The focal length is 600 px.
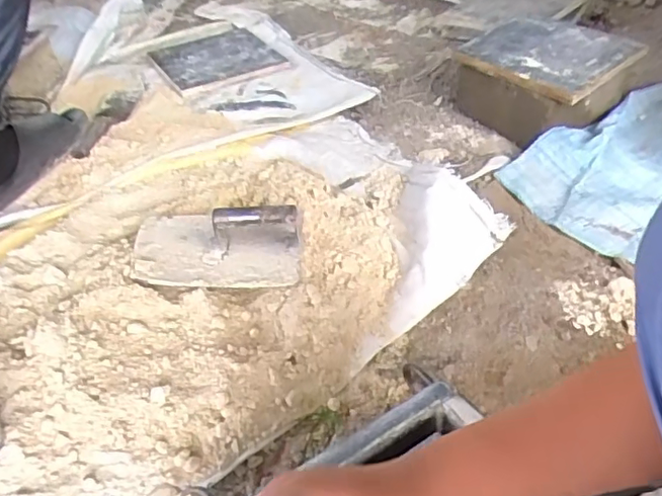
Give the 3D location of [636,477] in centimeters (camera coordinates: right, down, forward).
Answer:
(18.4, 13.8, 36.2)

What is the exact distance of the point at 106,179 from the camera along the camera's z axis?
3.087ft

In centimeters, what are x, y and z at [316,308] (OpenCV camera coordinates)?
(-1.8, 7.3, 72.7)

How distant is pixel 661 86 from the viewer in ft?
3.789

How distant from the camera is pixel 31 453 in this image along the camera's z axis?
0.613 meters

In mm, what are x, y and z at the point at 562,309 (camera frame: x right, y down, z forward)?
(296, 78, 769)

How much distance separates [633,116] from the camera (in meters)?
1.063

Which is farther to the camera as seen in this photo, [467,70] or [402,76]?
[402,76]

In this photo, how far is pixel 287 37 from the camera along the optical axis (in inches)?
53.10

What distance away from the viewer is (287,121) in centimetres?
109.1

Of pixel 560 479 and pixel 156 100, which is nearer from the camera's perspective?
pixel 560 479

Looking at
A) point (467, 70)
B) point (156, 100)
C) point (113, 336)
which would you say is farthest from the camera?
point (156, 100)

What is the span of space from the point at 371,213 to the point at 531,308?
10.27 inches

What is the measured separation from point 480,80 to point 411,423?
0.679 metres

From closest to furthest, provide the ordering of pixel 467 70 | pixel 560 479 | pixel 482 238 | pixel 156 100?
pixel 560 479 < pixel 482 238 < pixel 467 70 < pixel 156 100

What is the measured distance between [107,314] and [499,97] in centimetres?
70.3

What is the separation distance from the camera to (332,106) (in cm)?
112.9

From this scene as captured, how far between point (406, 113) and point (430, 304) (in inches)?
18.53

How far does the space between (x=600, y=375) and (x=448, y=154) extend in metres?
0.686

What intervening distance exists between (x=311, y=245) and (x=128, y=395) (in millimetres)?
299

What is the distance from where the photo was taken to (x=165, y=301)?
0.754 meters

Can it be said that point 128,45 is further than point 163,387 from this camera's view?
Yes

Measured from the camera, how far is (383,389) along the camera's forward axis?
67.1 cm
